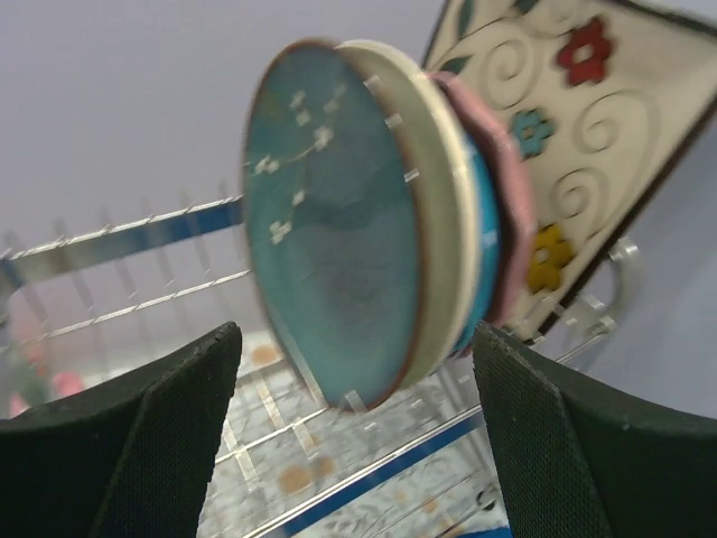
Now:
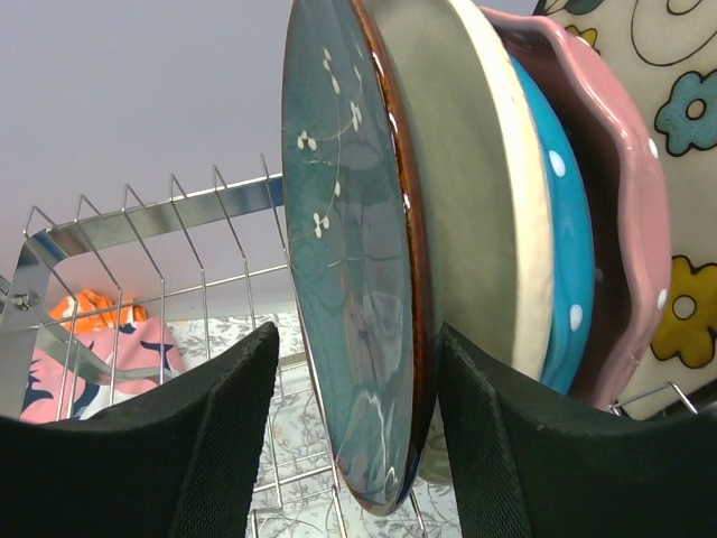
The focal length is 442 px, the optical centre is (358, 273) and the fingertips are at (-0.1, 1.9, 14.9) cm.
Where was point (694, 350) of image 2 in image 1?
[551, 279]
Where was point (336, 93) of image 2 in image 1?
[301, 126]
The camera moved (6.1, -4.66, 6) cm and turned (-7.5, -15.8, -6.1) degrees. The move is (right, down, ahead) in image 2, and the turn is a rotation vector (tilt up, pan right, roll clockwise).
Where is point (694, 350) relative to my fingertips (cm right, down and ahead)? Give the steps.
Same point in image 1: (551, 279)
Lens distortion: small
Without the rotation = (551, 279) rotated by (7.5, 15.8, 6.1) degrees = (723, 248)
Shift in y = 248 - 350 = -102 px
Pixels from centre = 248 - 273 = -25 px
Depth = (focal length * move down - pixels from centre * move ahead) / shift = (442 * (-4.66) - (-25) * 6) / (-102) = (-2059.72 - (-150)) / (-102) = -1909.72 / (-102) = 18.7 cm
Right of the camera: about 14.4 cm
Down from the camera: about 3.3 cm
Offset = (right, down, depth) - fingertips = (14.4, 3.3, 18.7) - (-0.1, 1.9, 14.9) = (14.5, 1.4, 3.8) cm
Is that point where the fingertips would close? no
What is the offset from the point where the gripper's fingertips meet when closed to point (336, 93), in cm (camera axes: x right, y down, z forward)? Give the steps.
Same point in image 1: (301, 126)
Lens distortion: small
Without the rotation = (301, 126) rotated by (7.5, 15.8, 6.1) degrees = (444, 58)
Shift in x = 444 - 336 = 108 px
Pixels from centre = 444 - 358 = 86 px
Depth = (focal length * move right - pixels from centre * move ahead) / shift = (442 * 6.1 - 86 * 6) / 108 = (2696.2 - 516) / 108 = 2180.2 / 108 = 20.2 cm
Right of the camera = (x - centre x) * depth / focal length = (336 - 358) * 20.2 / 442 = -1.0 cm
Down from the camera = (y - centre y) * depth / focal length = (93 - 273) * 20.2 / 442 = -8.2 cm
Offset = (right, down, depth) - fingertips = (-1.0, -8.2, 20.2) - (-0.1, 1.9, 14.9) = (-0.9, -10.1, 5.3) cm
Is that point where the fingertips would close? no
